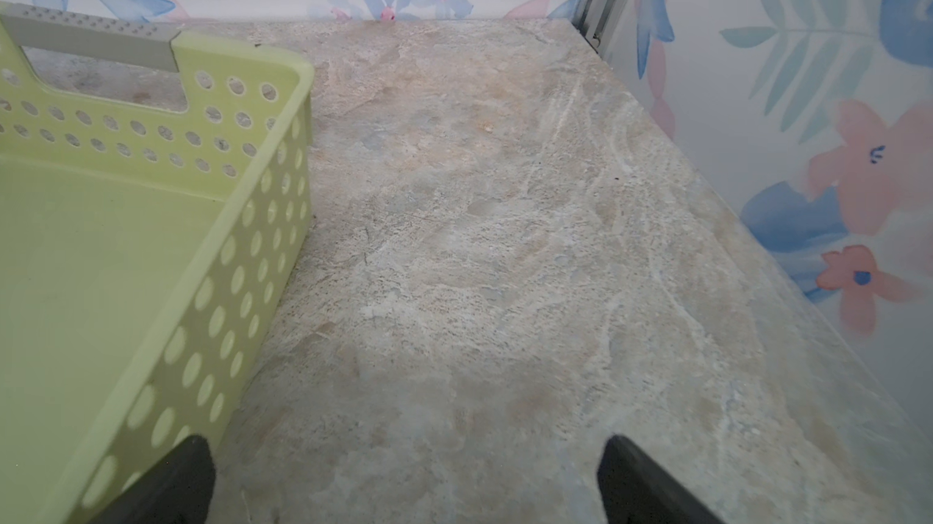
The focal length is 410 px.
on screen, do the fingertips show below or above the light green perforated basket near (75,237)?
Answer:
In the image, the fingertips are below the light green perforated basket near (75,237).
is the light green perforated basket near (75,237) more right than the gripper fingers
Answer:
no
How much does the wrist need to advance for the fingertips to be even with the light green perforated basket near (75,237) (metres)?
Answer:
Still 0.123 metres.
